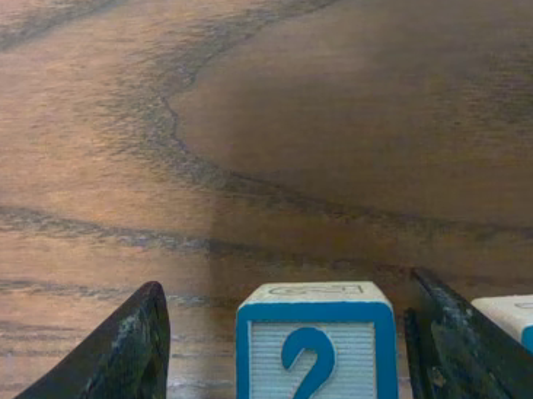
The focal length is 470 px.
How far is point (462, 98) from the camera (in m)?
0.120
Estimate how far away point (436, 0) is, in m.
0.126
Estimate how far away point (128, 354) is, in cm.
7.5
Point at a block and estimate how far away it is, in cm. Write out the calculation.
Pixel: (316, 326)
Edges: (236, 346), (395, 346)
Apparent size = 395 - 236 = 159 px
Physical size ≈ 2.8 cm
Distance from the camera = focal length × physical size / apparent size = 470 × 2.8 / 159 = 8.3 cm
